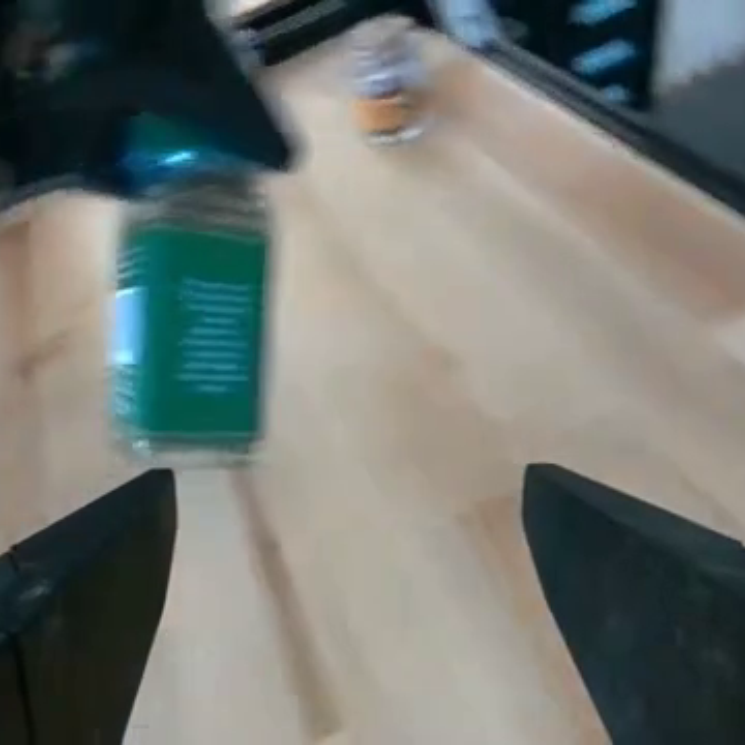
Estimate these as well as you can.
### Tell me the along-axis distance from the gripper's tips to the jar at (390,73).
12.2 in.

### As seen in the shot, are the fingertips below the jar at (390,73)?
Yes.

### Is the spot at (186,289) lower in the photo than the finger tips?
No.

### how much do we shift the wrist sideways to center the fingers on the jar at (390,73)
Right 1.8 in.

